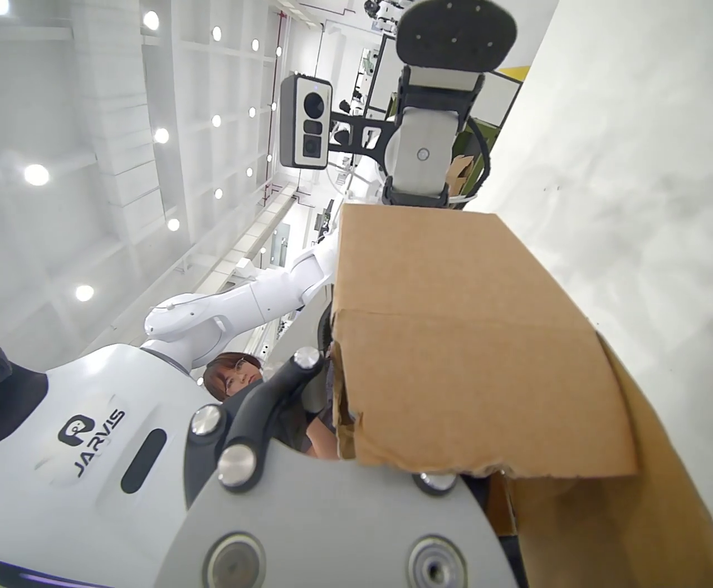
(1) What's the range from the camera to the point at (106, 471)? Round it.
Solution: 25 centimeters
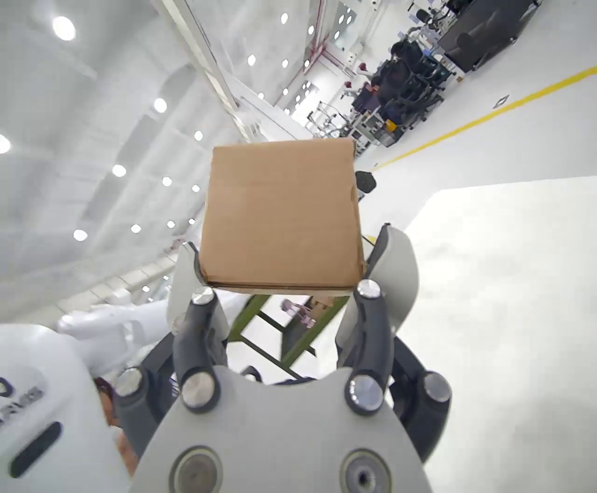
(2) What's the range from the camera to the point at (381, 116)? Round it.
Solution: 369 centimeters
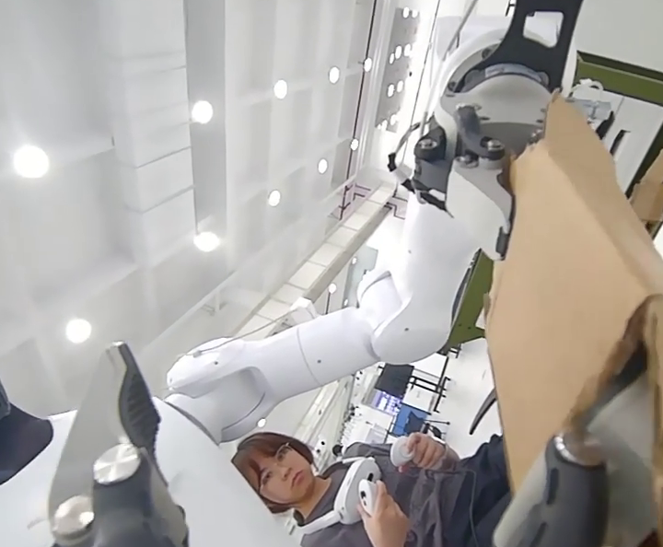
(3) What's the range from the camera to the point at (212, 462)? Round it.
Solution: 45 centimeters
